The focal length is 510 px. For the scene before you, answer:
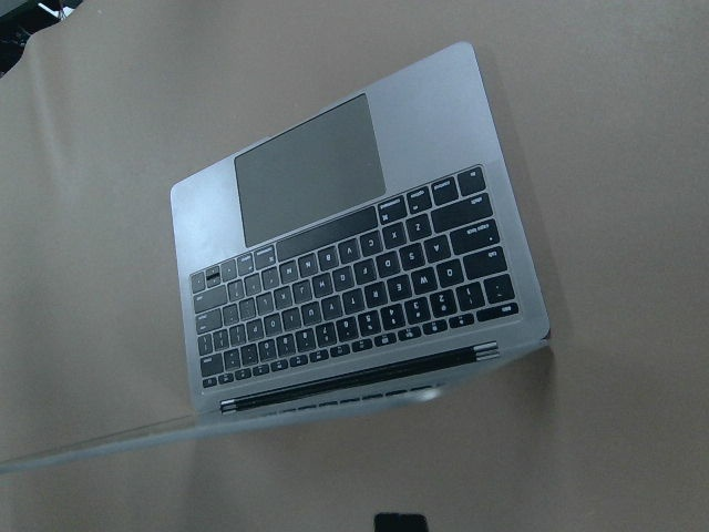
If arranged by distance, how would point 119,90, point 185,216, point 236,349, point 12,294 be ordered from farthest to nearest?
point 12,294
point 119,90
point 185,216
point 236,349

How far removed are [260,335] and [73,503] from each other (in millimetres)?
304

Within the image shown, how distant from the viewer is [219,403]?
43.7cm

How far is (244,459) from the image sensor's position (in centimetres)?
42.6

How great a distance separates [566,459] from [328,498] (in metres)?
0.176

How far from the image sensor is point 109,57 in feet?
1.923

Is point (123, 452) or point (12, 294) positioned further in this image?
point (12, 294)

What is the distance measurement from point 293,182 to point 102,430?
0.326 meters

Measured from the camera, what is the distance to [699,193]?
29.0 cm

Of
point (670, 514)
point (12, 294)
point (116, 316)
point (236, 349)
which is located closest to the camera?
point (670, 514)

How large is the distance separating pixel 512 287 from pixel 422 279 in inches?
2.43

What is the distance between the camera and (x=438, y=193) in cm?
36.2

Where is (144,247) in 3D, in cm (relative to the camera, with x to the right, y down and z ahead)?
(-21.3, -1.7, 51.7)

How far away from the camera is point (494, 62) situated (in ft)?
1.175

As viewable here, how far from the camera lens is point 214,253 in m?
0.461

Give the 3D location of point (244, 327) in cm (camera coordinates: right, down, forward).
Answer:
(-9.4, 5.4, 43.3)

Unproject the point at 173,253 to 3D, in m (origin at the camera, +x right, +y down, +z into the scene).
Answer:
(-0.176, -0.011, 0.495)

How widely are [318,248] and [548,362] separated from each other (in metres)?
0.188

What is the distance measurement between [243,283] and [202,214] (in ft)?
0.283

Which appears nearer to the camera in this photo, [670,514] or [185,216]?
[670,514]

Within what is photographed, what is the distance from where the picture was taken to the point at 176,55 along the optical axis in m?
0.527

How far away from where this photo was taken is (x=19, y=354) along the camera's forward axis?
1.991 ft

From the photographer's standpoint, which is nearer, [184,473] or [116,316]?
[184,473]
